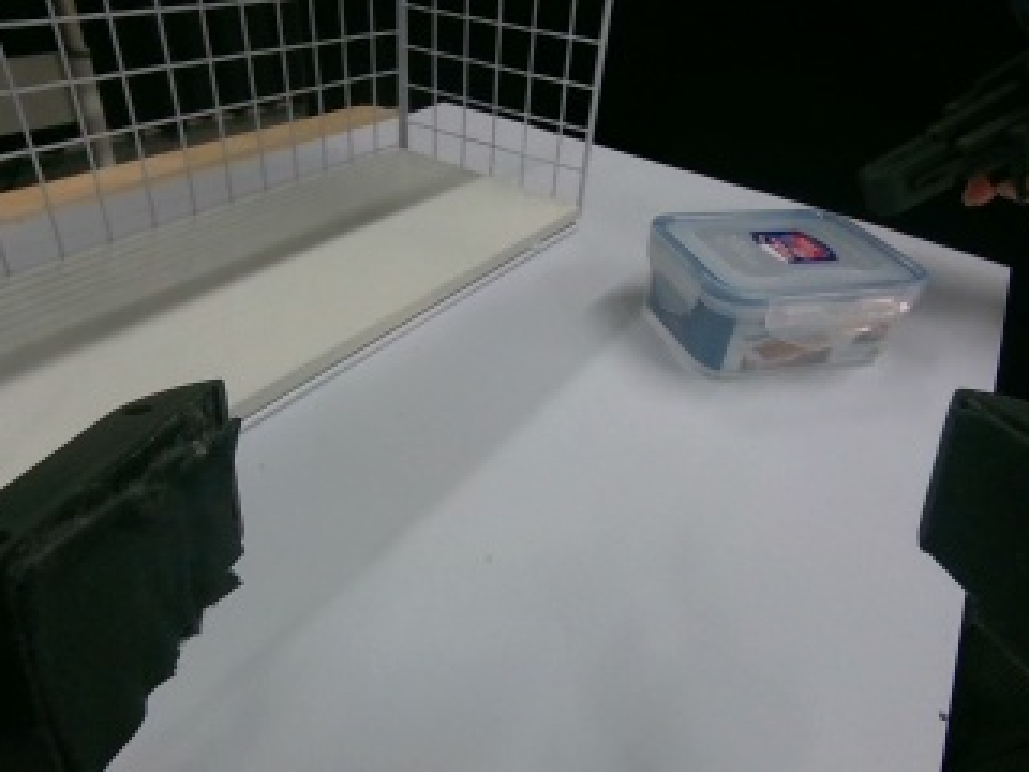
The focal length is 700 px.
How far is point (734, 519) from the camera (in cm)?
26.7
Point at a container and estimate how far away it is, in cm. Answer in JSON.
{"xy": [779, 291], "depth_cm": 31.7}
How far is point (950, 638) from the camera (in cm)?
23.2
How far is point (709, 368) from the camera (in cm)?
34.3
